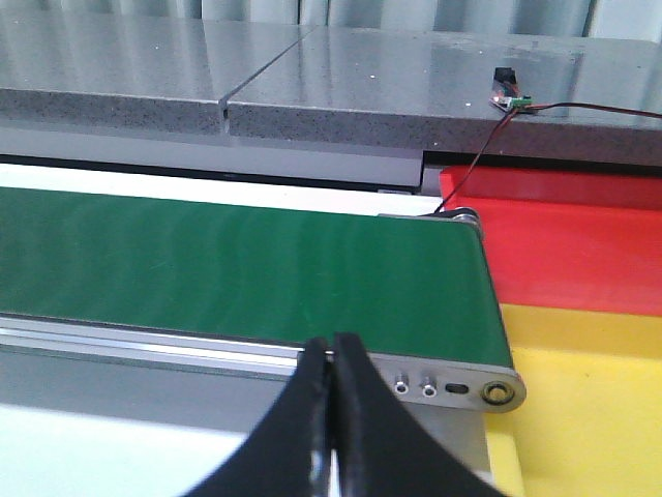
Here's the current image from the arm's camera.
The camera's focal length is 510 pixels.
I wonder if the surface at (485, 385) is further away from the camera than the surface at (147, 110).

No.

Measure the surface at (120, 104) to the surface at (367, 305), straight line. Measure in inches. Roughly is fine.

It comes to 16 inches.

How much larger is the depth of the surface at (547, 28) than that of the surface at (605, 157) (inches)? Roughly is fine.

The surface at (547, 28) is 28 inches farther back.

How far is the surface at (92, 293) from me, looking through this camera (inches)? Roughly is fine.

12 inches, roughly.

how far the surface at (147, 110) from the surface at (547, 28)
Measure in inches. Roughly is fine.

~42 inches

How far is the surface at (120, 104) from where the picture was taken (inches)? Roughly is fine.

I'd say 22 inches.

depth from camera for the surface at (367, 305)
Measure in inches. Roughly is fine.

Around 12 inches.

What's the length of the vector from the surface at (605, 157) to the surface at (92, 293) (inches)? Roughly is fine.

Roughly 19 inches in a straight line.

